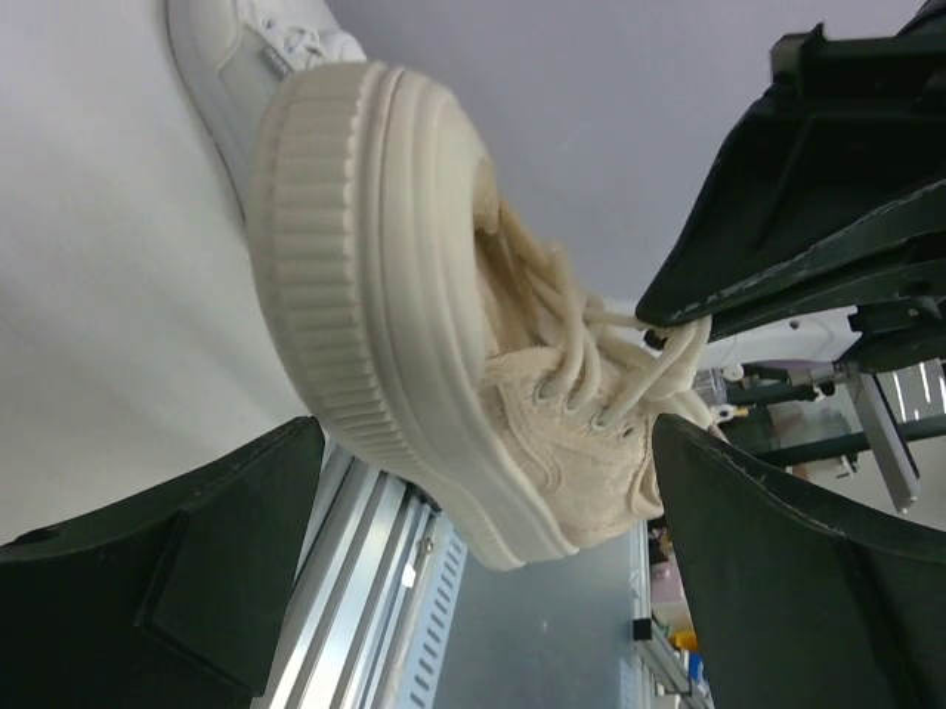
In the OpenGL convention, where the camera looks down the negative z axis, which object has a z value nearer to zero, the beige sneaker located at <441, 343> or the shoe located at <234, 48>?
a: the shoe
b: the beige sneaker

b

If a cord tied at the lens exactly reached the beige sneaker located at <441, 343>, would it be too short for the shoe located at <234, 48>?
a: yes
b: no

a

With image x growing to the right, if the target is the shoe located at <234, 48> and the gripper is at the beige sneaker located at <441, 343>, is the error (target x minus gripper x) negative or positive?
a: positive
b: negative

b

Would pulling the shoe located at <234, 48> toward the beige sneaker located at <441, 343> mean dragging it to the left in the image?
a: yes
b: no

b

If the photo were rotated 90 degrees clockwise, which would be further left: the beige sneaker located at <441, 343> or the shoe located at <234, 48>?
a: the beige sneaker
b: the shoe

a

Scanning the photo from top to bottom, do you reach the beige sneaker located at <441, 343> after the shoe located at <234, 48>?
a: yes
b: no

a

